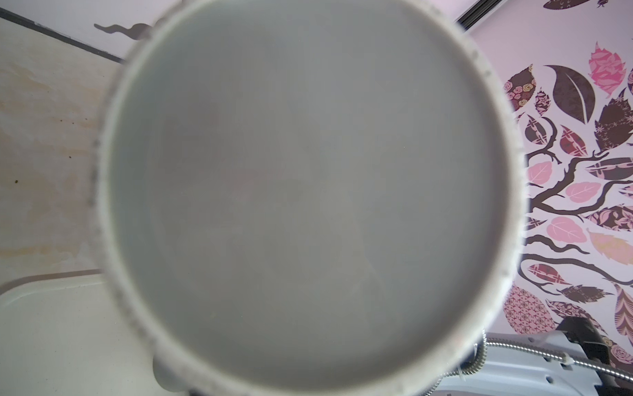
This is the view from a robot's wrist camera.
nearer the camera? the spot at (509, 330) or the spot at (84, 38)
spot at (84, 38)
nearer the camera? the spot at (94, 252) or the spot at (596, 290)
spot at (94, 252)
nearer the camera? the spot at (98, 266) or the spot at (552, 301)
spot at (98, 266)
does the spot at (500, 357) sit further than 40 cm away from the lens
no
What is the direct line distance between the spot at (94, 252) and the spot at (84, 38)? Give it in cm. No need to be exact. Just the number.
40
